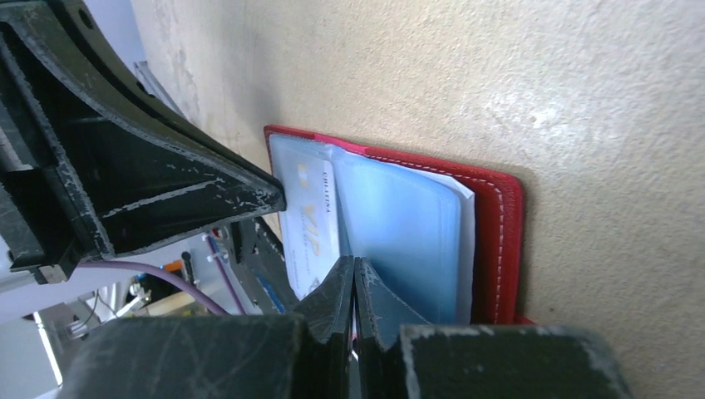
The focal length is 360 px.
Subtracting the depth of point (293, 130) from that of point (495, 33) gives -100 mm.
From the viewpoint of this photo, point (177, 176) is 163 mm away.
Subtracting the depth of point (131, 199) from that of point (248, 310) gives 243 mm.
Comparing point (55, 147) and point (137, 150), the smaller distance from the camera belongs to point (55, 147).
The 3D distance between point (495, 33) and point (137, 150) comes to 144 mm.
